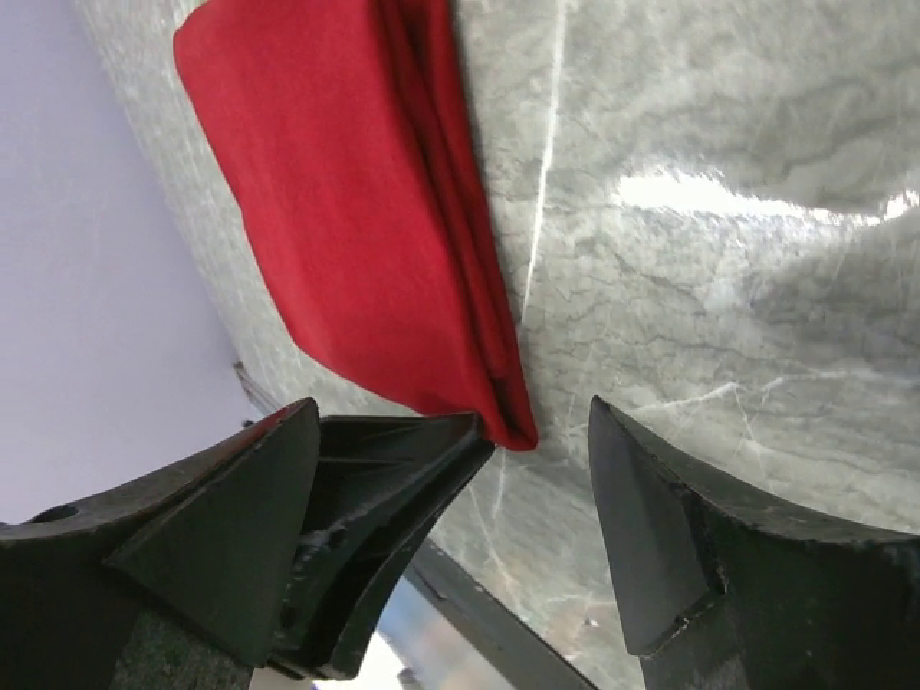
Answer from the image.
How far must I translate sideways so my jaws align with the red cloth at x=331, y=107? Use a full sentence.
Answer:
The TCP must translate sideways to align with the red cloth at x=331, y=107, by 5.3 centimeters left.
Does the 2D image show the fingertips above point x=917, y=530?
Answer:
Yes.
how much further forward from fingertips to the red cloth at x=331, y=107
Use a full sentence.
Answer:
The along-axis distance from the fingertips to the red cloth at x=331, y=107 works out to 14.0 centimeters.
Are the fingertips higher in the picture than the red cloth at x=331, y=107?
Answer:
No.
